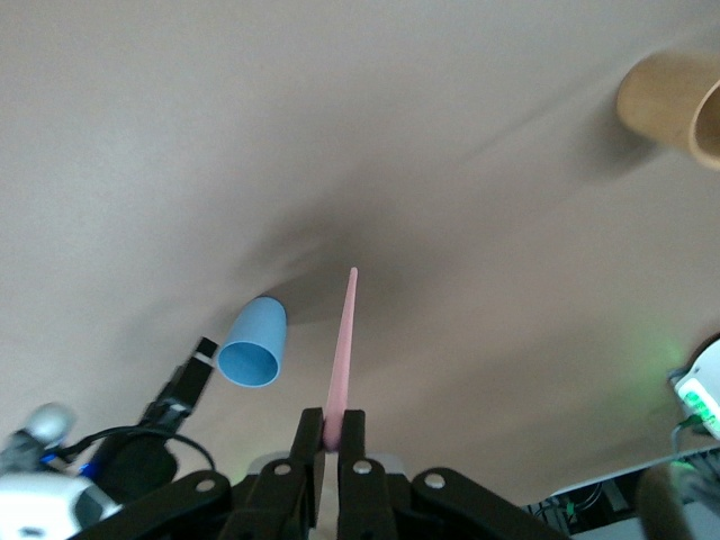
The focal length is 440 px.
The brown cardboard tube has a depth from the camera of 15 in.
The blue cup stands 4 in high.
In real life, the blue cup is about 5 in long.
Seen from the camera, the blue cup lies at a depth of 22 in.
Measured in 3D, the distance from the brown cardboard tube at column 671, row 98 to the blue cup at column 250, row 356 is 21 in.
